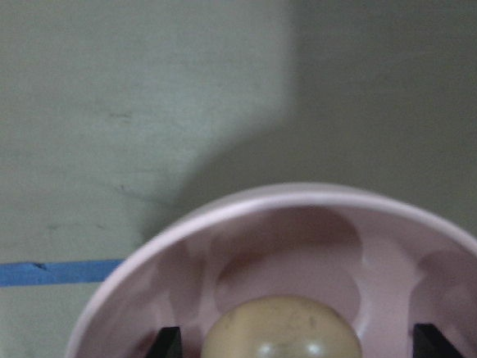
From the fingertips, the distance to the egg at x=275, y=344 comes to 4.0 centimetres.
